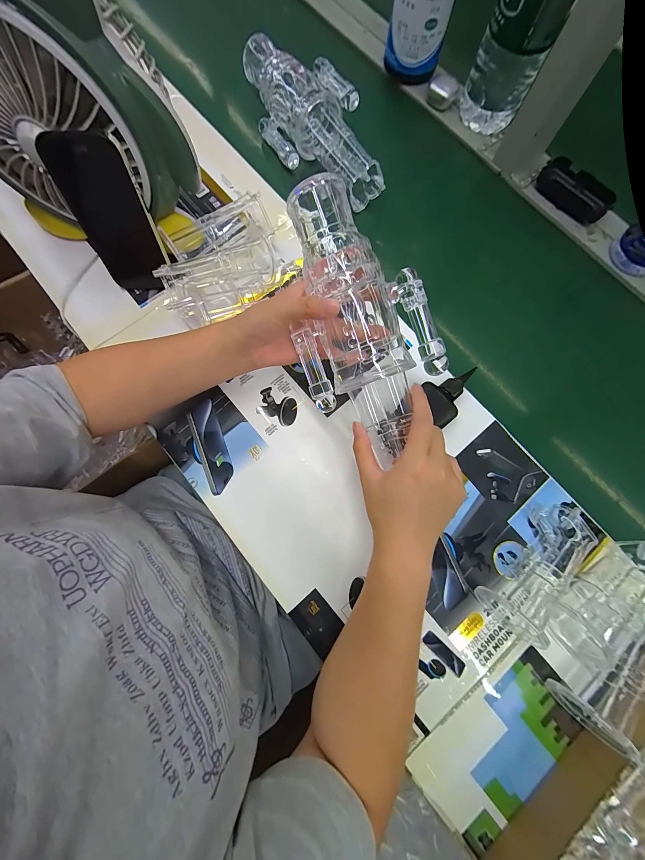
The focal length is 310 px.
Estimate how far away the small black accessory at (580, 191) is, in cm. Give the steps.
Edge pixels: (542, 168), (606, 213)
Physical size ≈ 11.7 cm
Size in pixels = sqrt((606 - 542)^2 + (213 - 168)^2) = 78 px
Depth = focal length * physical size / size in pixels = 310 * 11.7 / 78 = 46.5 cm
